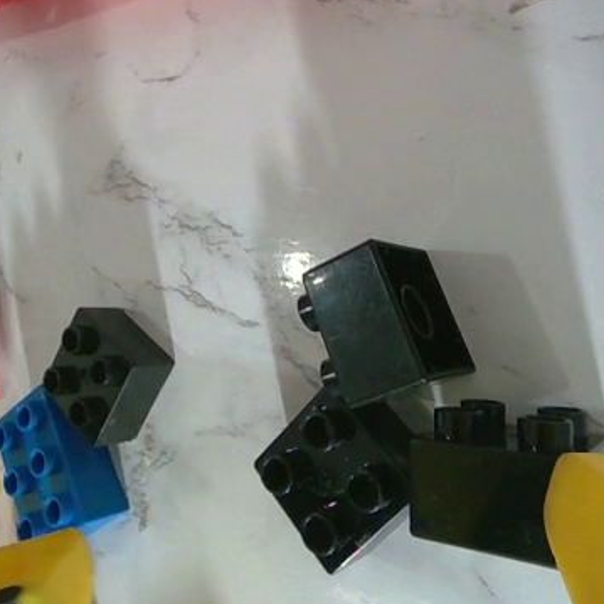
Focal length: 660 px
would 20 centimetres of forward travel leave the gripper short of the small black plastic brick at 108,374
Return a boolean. false
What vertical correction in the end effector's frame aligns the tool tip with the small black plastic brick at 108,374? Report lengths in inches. down 2.0 inches
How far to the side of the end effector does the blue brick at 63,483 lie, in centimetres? left 5.1 centimetres
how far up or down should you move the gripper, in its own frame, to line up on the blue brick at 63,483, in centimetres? down 8.9 centimetres
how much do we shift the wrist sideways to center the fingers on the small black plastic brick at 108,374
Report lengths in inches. left 1.3 inches
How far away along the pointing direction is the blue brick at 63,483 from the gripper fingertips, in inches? ~3.4 inches
